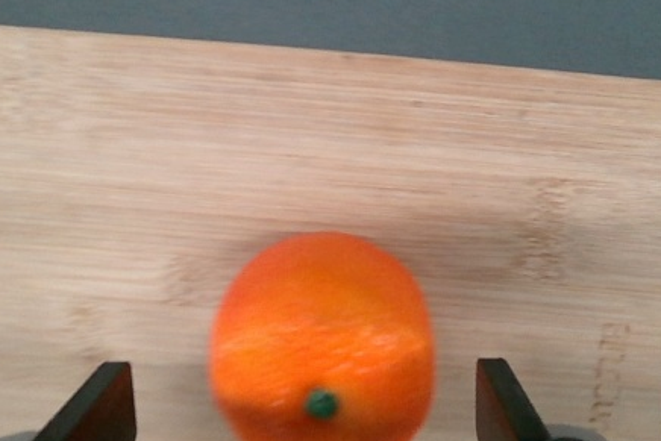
teleop check: sideways distance from claw to the orange, in millimeters?

right 4 mm

To grab the cutting board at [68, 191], do I steer left or right?

left

wrist camera: gripper needs up or down to point at the cutting board?

up

